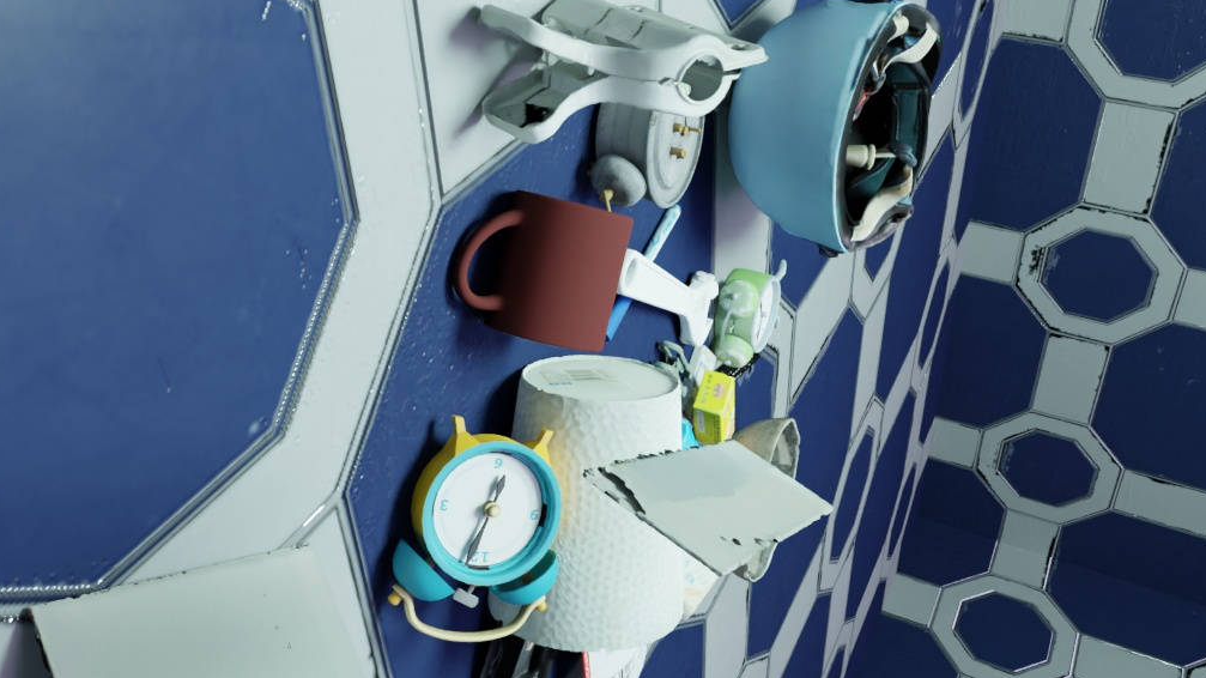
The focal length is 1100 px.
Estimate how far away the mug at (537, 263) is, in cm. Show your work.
Edge pixels: (458, 255), (616, 293)
True size ≈ 9.6 cm
Size in the image = √((616 - 458)² + (293 - 255)²) = 163 px
Depth = focal length · true size / size in the image = 1100 · 9.6 / 163 = 64.8 cm
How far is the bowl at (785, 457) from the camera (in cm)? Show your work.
Edge pixels: (753, 422), (759, 579)
True size ≈ 16.8 cm
Size in the image = √((759 - 753)² + (579 - 422)²) = 157 px
Depth = focal length · true size / size in the image = 1100 · 16.8 / 157 = 117.7 cm
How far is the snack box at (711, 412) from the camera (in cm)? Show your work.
Edge pixels: (712, 370), (712, 444)
True size ≈ 7.2 cm
Size in the image = 444 - 370 = 74 px
Depth = focal length · true size / size in the image = 1100 · 7.2 / 74 = 107.0 cm
